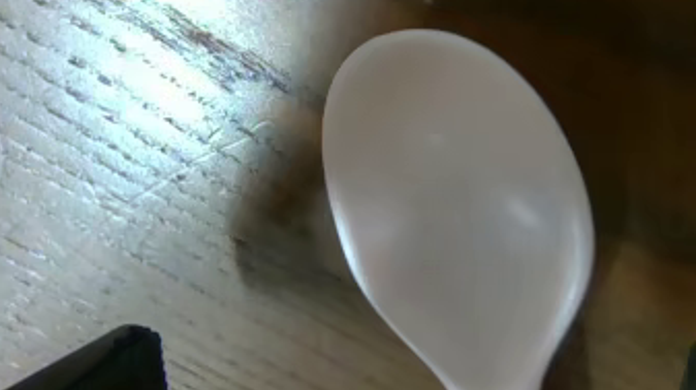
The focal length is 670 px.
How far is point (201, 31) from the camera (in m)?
0.09
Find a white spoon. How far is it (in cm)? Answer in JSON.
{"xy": [449, 161], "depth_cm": 8.3}
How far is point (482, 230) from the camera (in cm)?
8.6
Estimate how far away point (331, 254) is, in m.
0.10
